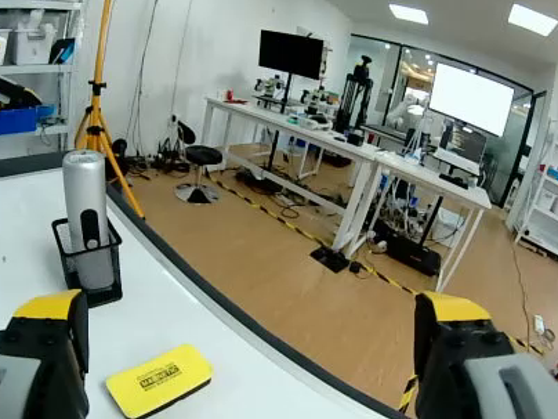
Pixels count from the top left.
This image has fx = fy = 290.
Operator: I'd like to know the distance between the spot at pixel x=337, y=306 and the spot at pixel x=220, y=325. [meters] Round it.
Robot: 1.3m
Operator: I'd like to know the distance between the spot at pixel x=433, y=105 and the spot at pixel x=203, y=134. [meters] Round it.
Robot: 2.0m
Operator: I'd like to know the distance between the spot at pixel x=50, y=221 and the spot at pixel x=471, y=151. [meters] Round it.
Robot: 2.3m
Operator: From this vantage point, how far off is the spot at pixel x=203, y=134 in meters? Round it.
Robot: 2.6m
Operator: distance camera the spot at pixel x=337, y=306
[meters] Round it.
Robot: 1.6m
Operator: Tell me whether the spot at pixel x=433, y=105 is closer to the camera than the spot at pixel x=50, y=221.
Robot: No
